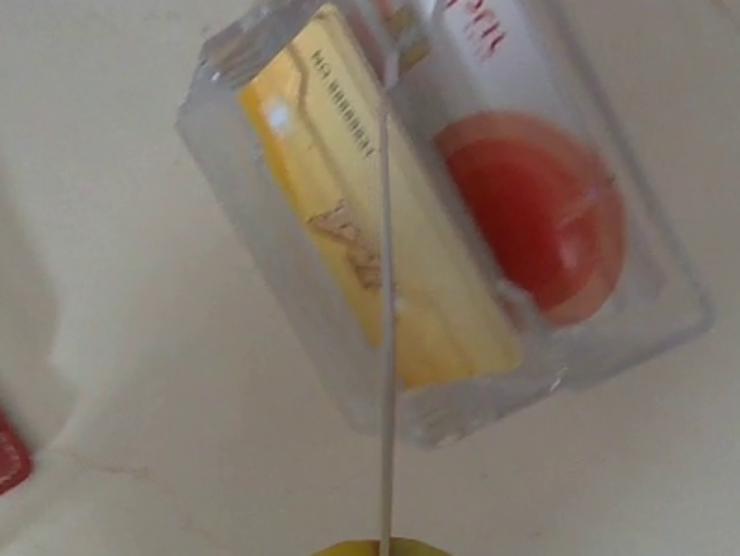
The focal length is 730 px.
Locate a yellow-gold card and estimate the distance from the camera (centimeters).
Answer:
[337,188], 17.0 centimeters

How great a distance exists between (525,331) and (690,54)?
4.01 inches

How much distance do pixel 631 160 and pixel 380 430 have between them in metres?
0.104

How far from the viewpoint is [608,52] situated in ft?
0.666

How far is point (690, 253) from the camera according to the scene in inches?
8.20

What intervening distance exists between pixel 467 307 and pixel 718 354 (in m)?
0.097

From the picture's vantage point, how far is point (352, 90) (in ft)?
0.508

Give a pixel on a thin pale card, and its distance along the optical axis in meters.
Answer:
(422, 281), 0.164 meters

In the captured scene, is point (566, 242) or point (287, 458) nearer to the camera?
point (566, 242)

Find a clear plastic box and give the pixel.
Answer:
(599,348)

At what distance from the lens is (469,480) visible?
0.696ft

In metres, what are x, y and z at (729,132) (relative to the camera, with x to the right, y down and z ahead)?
(0.101, -0.041, 0.206)

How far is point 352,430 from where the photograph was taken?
0.209 metres

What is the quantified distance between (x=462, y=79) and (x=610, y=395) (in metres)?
0.107

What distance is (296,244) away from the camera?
0.672ft

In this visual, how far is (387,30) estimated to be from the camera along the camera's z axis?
0.158 metres

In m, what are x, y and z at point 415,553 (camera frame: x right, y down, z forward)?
(0.005, 0.032, 0.084)

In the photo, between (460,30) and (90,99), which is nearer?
(460,30)

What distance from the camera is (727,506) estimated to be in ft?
0.707
